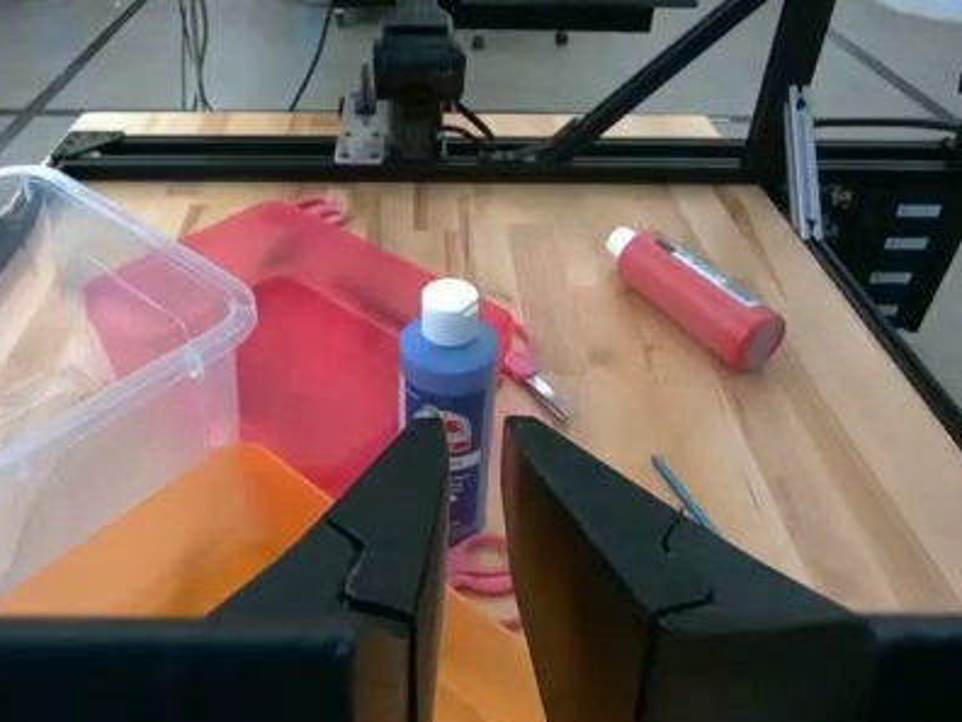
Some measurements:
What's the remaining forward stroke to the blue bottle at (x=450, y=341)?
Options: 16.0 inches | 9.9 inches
9.9 inches
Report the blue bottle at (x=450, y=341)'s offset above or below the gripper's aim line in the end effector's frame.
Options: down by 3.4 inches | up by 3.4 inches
down by 3.4 inches
